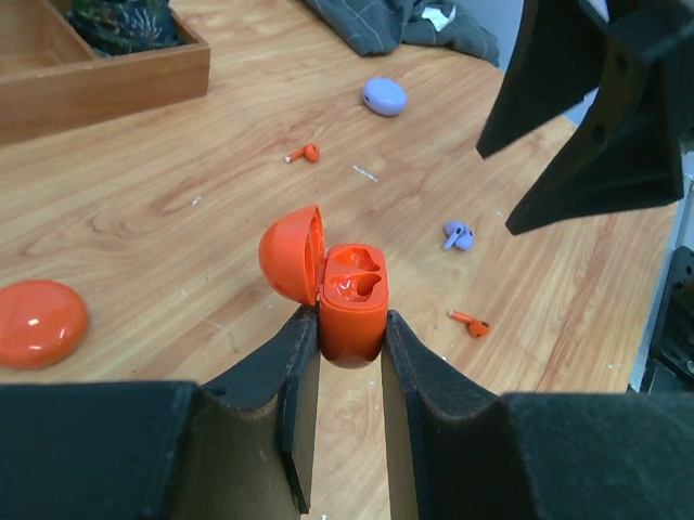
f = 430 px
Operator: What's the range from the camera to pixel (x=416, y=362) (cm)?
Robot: 9.4
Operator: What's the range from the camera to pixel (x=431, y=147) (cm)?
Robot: 45.9
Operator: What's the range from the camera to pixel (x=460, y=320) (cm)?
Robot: 33.3
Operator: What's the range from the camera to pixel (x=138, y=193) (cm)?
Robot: 30.6
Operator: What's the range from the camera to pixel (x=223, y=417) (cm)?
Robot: 4.2
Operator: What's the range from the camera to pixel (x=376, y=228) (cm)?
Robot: 36.3
